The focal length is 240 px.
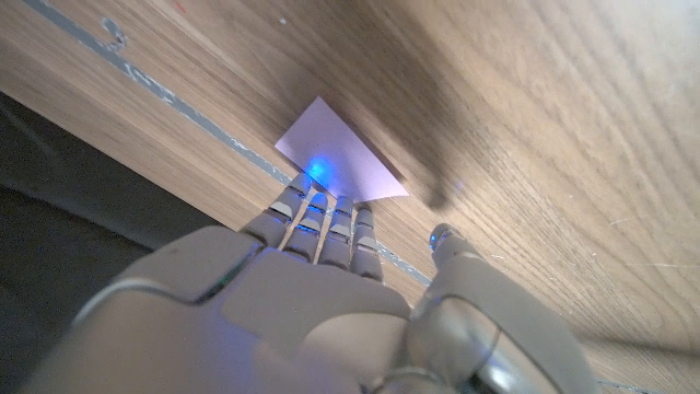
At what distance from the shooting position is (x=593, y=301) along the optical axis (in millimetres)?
139

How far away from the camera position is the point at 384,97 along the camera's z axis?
0.309 feet

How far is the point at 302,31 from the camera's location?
0.09 metres

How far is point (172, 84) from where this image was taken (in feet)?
0.44

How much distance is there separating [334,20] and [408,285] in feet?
0.61

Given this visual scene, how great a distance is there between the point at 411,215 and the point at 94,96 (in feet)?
0.76

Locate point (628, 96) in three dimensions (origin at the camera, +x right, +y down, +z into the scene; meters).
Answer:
(0.077, -0.028, 0.068)

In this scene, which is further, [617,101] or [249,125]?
[249,125]

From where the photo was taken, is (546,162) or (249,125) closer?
(546,162)

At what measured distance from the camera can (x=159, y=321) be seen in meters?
0.05

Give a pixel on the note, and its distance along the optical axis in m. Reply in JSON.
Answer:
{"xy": [333, 153], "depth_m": 0.126}

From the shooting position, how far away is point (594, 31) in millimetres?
61

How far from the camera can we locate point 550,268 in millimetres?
132

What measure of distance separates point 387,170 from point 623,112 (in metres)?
0.08

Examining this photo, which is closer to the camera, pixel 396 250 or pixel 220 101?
pixel 220 101

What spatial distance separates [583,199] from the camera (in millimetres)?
96

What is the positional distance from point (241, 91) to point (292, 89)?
31 mm

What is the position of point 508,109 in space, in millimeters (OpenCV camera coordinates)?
(52, -30, 82)
